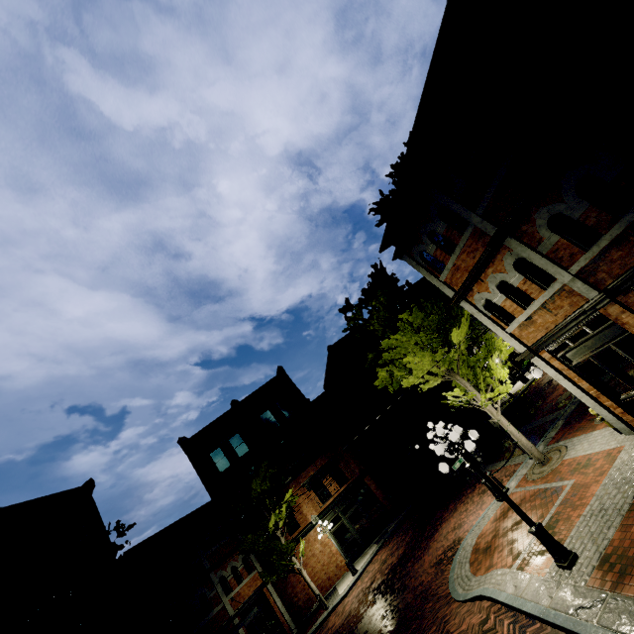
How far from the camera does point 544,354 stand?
10016 mm

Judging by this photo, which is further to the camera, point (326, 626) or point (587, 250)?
point (326, 626)

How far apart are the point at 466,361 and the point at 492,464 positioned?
23.7ft

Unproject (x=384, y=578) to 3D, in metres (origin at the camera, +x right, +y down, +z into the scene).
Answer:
(3.42, 13.14, 15.96)

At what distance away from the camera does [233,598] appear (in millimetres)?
19719

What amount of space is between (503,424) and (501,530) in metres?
3.68

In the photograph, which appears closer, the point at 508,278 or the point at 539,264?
the point at 539,264

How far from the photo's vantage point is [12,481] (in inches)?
2830

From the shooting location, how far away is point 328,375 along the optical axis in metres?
37.3

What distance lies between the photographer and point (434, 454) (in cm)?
2738

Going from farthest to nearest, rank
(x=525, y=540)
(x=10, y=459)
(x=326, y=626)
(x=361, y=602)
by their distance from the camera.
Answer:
(x=10, y=459), (x=326, y=626), (x=361, y=602), (x=525, y=540)

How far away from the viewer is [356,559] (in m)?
22.9

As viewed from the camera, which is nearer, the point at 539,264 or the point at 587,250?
the point at 587,250

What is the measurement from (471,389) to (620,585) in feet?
25.1

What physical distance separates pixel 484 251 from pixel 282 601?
25522mm

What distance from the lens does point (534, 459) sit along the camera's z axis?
471 inches

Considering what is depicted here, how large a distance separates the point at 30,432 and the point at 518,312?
107 metres

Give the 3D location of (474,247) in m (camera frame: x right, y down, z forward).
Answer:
(4.93, -2.19, 9.95)

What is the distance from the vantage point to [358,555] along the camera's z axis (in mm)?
23031

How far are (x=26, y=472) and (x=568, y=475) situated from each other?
344ft

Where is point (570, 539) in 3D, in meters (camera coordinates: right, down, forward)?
(6.01, 5.28, 7.53)

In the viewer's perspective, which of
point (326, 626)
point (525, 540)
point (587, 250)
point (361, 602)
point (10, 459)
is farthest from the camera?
point (10, 459)

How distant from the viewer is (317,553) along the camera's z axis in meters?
23.0
